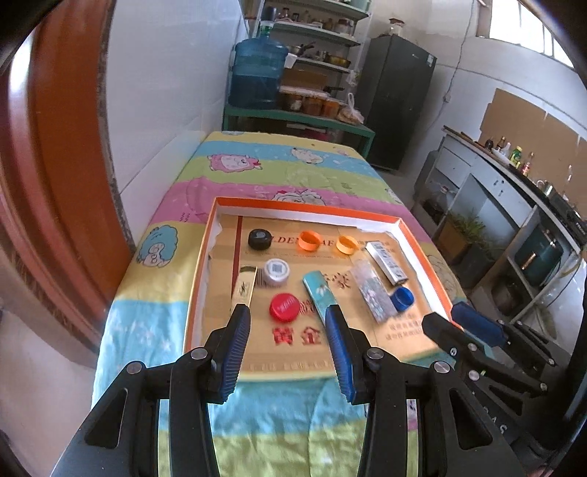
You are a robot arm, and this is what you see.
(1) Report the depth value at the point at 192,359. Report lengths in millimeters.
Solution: About 72 millimeters from the camera.
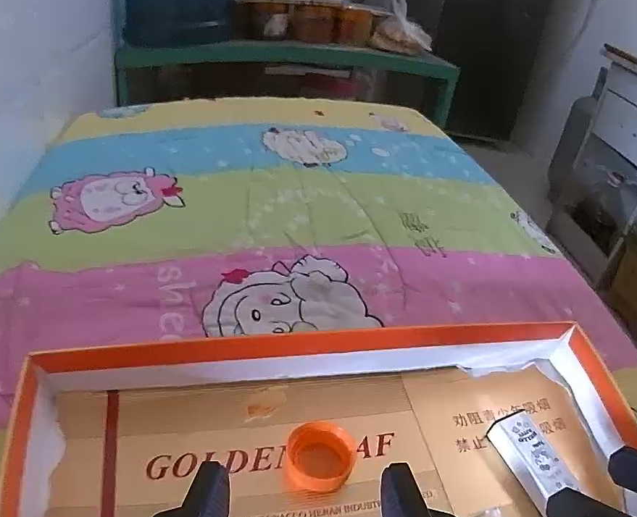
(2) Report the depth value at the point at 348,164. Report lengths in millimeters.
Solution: About 443 millimeters from the camera.
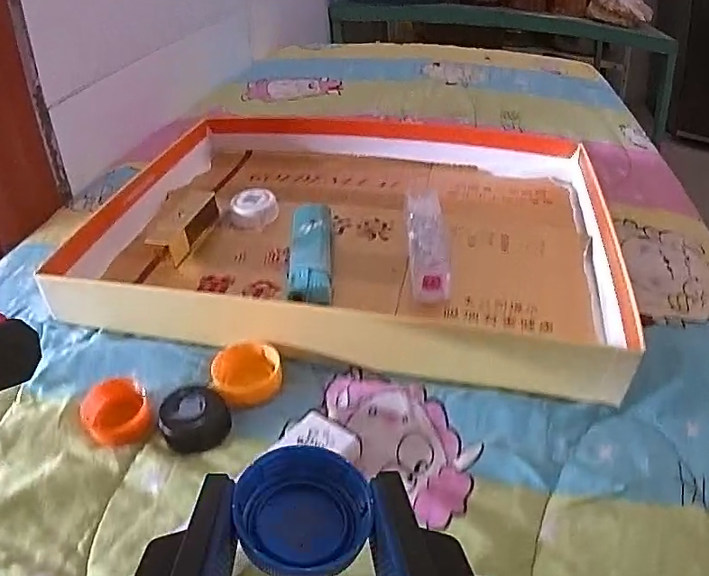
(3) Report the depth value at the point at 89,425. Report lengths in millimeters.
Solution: About 210 millimeters from the camera.
